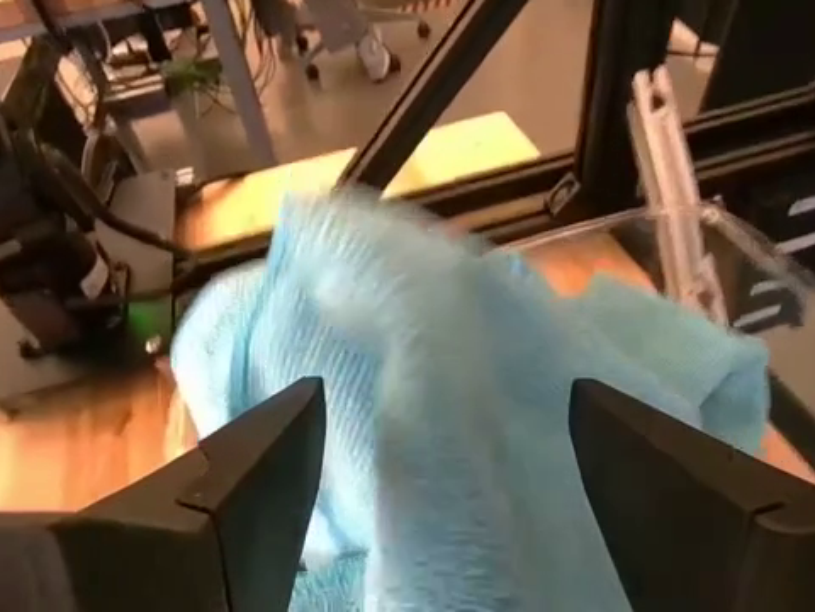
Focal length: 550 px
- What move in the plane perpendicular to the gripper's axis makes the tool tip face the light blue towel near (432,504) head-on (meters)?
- left: 0.003 m / down: 0.034 m
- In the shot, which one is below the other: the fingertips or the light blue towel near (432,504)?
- the light blue towel near (432,504)
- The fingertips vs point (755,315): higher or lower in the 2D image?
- lower
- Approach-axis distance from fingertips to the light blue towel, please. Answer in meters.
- approximately 0.012 m
